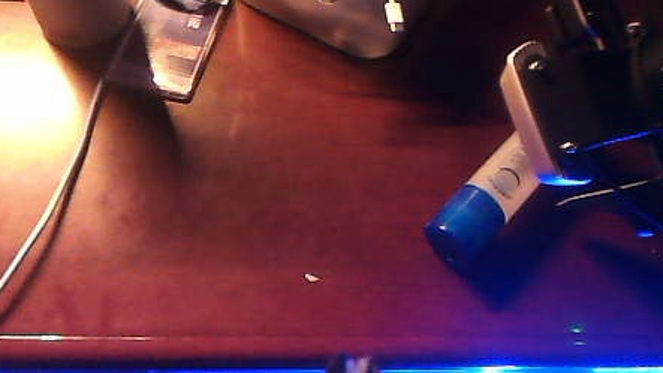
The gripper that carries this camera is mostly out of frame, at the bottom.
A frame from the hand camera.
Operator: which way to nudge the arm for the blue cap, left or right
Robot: right
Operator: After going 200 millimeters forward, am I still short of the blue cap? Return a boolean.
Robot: true
